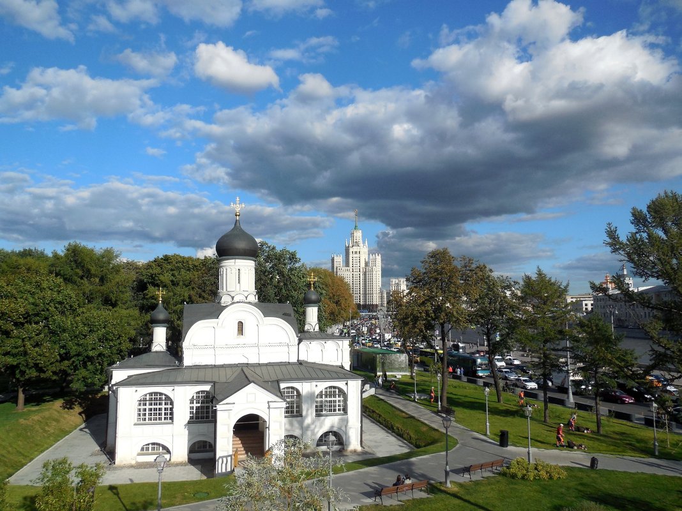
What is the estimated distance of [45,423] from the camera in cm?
2953

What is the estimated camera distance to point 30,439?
2703 centimetres

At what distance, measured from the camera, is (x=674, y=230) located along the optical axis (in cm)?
1717

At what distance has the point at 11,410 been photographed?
3047 cm

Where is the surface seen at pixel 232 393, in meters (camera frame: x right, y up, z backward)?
(-5.41, -6.89, -23.73)

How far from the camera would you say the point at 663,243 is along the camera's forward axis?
663 inches

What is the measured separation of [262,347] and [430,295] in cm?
1144

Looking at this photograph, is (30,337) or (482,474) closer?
(482,474)

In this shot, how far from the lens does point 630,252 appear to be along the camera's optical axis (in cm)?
1777

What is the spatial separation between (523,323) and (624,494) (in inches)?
507

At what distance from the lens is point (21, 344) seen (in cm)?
2953

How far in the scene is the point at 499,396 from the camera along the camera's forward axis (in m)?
36.0

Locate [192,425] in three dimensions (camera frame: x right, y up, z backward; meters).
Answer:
(-7.89, -9.06, -25.39)

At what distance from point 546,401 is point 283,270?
1024 inches

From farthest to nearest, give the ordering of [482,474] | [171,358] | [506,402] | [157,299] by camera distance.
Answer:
[157,299], [506,402], [171,358], [482,474]

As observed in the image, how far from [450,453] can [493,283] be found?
1395 cm

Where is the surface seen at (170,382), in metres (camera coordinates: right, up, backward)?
(-9.00, -6.72, -25.27)

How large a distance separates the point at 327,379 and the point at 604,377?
15.2m

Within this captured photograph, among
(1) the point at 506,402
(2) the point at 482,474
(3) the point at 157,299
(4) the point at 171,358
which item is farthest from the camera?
(3) the point at 157,299

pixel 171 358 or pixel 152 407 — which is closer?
pixel 152 407

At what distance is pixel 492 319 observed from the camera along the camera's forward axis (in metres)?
34.4

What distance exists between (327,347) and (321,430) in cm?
722
